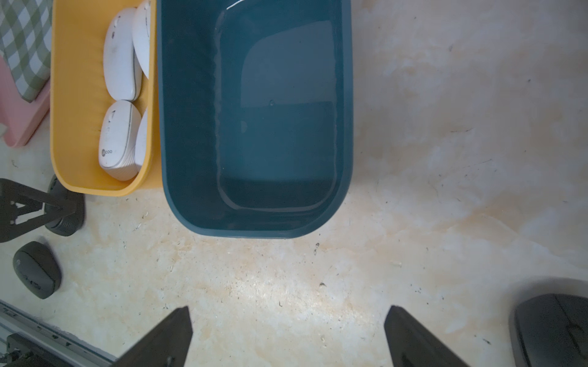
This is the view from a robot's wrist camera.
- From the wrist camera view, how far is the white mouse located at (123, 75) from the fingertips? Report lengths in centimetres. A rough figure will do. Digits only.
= 32
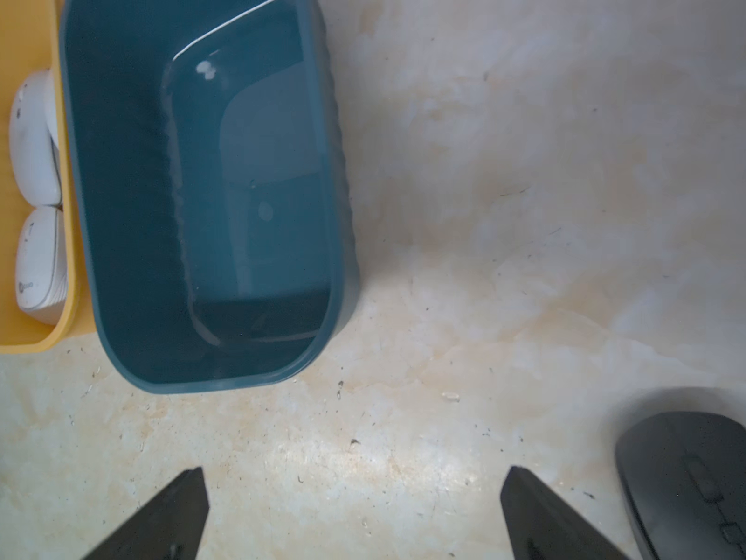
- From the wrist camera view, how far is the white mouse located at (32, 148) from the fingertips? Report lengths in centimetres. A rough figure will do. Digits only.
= 35
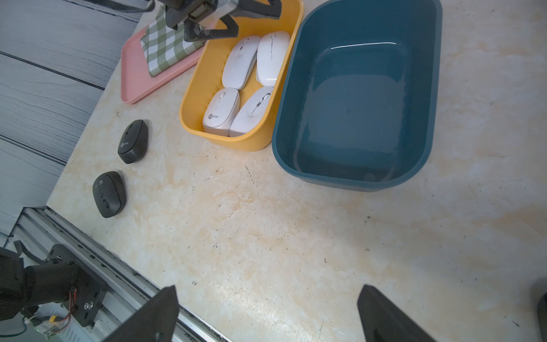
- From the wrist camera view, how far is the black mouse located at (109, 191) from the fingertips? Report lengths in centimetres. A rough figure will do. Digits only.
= 42
